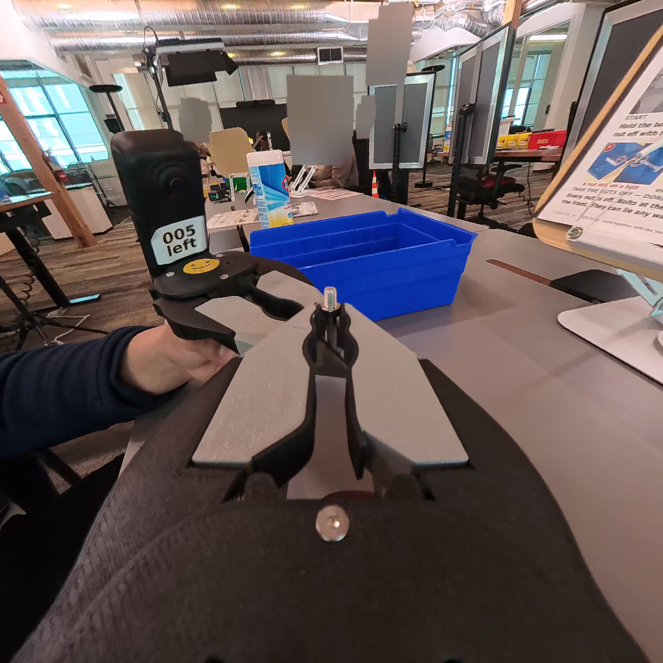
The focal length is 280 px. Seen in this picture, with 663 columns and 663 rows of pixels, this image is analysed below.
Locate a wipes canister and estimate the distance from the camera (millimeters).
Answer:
(269,190), 658 millimeters

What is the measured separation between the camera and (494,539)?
1.88 inches

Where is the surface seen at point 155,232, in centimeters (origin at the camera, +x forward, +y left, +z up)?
(18.4, 11.7, 6.6)

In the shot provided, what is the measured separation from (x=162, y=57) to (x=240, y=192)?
66.2 centimetres

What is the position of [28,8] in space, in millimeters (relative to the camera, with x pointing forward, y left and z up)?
(3693, 4019, 4294)

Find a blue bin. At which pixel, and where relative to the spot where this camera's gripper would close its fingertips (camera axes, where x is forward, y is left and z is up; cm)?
[376,279], offset (19.4, -5.7, 5.0)

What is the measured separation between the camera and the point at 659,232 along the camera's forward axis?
22.5 centimetres

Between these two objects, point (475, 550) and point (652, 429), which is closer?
point (475, 550)

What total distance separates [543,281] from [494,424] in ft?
1.610

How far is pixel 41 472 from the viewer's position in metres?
0.425

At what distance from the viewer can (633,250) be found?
0.227 metres

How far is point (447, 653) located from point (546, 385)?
0.998ft

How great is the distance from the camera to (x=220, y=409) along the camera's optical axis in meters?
0.076

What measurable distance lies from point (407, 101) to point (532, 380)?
4.082 feet

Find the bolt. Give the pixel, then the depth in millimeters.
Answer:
(330,295), 135 millimeters

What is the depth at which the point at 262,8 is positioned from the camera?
14.461 feet

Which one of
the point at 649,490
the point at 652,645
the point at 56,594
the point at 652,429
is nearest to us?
the point at 652,645

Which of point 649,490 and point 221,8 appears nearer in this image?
point 649,490

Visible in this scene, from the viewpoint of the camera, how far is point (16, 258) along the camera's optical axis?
3892 millimetres

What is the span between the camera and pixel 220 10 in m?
4.284
